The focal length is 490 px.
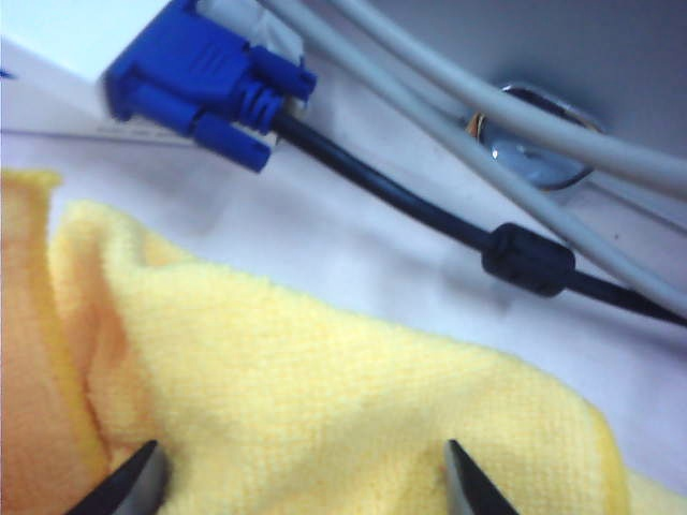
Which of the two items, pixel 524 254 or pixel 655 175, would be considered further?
pixel 524 254

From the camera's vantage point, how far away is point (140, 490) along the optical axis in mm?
86

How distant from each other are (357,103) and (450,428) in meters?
0.107

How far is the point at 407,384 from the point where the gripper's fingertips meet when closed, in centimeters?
2.5

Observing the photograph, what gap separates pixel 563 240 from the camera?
142 mm

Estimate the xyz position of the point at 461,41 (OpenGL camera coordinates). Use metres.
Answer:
(0.034, 0.065, -0.149)

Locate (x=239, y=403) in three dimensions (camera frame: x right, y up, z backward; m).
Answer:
(-0.021, -0.028, -0.094)

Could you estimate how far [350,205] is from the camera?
150mm

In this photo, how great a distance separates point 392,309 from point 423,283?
0.014 m

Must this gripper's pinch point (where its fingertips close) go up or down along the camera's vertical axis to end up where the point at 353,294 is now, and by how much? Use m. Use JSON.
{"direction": "up", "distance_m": 0.026}

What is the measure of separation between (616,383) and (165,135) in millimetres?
150

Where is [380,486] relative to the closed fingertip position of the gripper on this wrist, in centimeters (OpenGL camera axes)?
(1.5, -1.2, -0.8)

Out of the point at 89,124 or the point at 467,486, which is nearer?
the point at 467,486

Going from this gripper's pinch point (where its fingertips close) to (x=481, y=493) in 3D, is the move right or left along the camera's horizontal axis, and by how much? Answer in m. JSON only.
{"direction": "right", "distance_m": 0.031}

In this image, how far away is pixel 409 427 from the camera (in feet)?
0.343

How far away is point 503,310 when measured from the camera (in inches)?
5.85

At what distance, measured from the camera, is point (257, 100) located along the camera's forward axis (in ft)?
0.382

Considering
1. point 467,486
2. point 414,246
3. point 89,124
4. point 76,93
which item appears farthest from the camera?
point 414,246

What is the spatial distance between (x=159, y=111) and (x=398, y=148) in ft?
0.256

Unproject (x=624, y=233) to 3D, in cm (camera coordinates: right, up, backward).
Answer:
(9.0, 0.7, -16.0)

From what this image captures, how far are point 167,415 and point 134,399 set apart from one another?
0.010m

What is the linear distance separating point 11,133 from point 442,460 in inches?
5.42

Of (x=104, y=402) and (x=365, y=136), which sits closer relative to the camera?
(x=104, y=402)

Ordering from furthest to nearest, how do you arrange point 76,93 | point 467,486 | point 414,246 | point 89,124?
point 414,246 → point 89,124 → point 76,93 → point 467,486

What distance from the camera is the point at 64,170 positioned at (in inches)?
5.19

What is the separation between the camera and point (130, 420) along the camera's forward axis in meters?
0.101

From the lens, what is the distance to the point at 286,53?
5.03 inches
